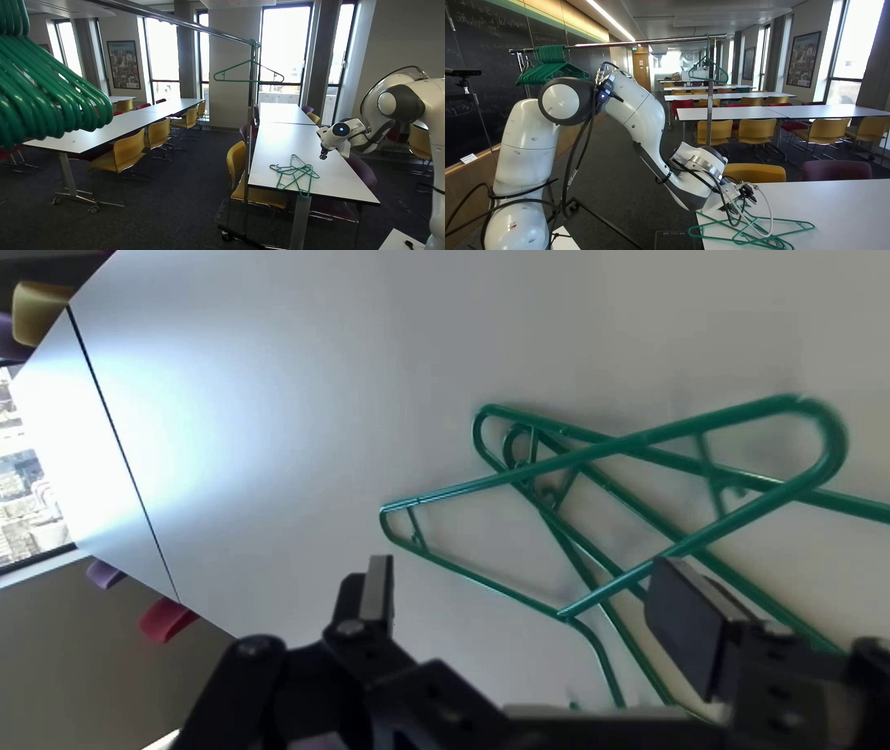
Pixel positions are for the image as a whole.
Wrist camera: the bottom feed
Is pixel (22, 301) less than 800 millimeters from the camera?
no
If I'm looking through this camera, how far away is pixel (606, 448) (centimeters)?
Its depth is about 37.3 centimeters.
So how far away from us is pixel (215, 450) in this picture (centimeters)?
About 86.9 centimeters from the camera.
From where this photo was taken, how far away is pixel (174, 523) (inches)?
Depth: 46.0 inches.
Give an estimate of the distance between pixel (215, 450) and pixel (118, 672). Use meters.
That's roughly 2.810 meters.
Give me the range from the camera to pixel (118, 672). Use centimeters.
I'd say 302.3 centimeters.
